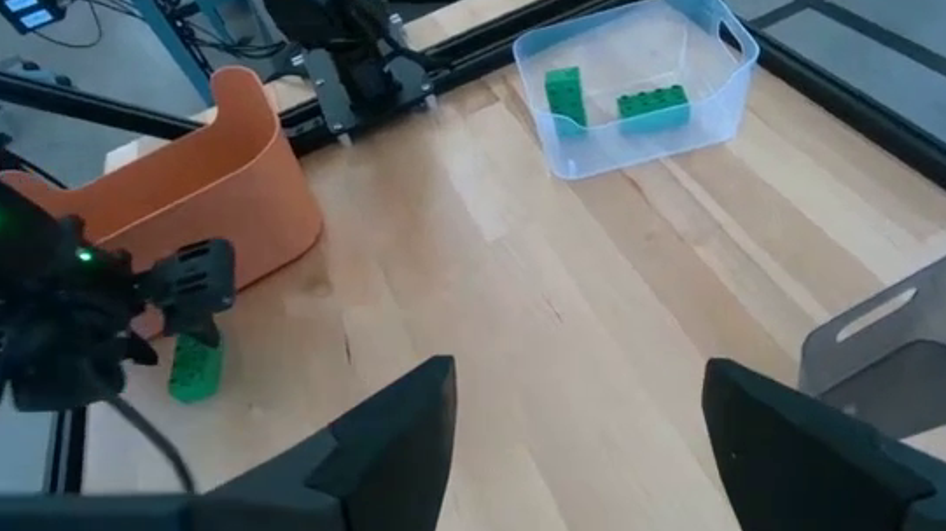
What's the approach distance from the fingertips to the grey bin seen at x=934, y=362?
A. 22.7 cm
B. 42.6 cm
A. 22.7 cm
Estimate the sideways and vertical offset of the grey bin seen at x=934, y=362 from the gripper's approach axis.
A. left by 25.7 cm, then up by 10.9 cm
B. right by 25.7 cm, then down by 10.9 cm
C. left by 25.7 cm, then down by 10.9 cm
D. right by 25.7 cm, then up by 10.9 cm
B. right by 25.7 cm, then down by 10.9 cm
